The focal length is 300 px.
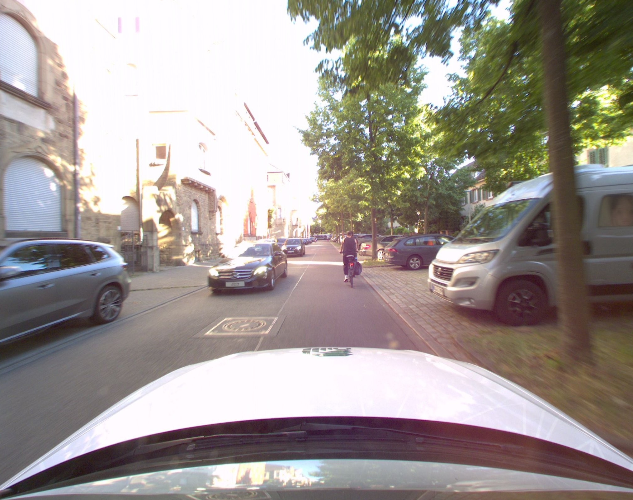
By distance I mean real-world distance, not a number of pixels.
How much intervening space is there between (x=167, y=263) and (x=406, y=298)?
1441 centimetres

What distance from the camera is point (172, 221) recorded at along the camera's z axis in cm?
1686

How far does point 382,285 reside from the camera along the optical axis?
905 cm

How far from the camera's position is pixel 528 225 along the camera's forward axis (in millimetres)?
6129

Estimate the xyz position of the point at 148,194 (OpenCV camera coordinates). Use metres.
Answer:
(-7.86, -2.58, 14.23)

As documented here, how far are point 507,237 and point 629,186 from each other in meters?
2.08

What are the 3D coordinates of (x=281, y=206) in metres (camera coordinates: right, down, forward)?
(-6.66, -8.54, 58.82)

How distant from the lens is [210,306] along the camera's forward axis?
7.12 m

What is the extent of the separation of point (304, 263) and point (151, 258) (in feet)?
25.7

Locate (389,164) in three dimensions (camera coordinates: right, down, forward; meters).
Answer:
(3.52, -4.07, 14.24)

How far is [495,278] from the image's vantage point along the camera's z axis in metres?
4.69

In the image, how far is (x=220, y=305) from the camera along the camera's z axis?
726cm

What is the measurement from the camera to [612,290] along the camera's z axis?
4.63m

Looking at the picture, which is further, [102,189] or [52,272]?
[102,189]

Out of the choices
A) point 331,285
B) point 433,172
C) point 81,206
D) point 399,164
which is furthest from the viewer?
point 433,172

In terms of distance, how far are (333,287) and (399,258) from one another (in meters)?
4.66

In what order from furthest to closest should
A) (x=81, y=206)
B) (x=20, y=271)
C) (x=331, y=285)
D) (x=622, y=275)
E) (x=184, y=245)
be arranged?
1. (x=184, y=245)
2. (x=81, y=206)
3. (x=331, y=285)
4. (x=622, y=275)
5. (x=20, y=271)

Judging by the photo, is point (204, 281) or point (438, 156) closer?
point (438, 156)

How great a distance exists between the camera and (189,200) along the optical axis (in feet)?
59.6

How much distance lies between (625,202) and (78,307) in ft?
30.7

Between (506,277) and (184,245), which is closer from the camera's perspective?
(506,277)

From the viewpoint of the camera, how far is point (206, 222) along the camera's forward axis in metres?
20.7

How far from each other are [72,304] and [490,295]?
22.6ft
